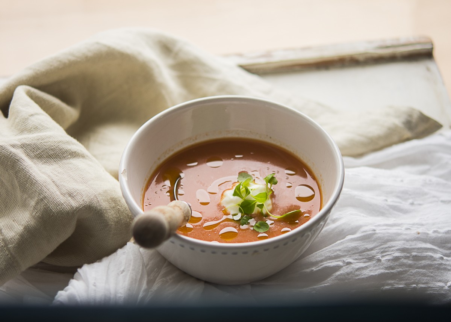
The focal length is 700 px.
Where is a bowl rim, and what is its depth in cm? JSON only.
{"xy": [236, 245], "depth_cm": 40.9}
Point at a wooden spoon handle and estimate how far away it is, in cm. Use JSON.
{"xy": [160, 223], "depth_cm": 38.7}
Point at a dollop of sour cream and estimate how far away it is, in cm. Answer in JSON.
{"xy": [236, 200], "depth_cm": 46.6}
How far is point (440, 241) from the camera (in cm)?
48.6
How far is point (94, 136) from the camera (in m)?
0.570
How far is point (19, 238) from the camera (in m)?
0.452
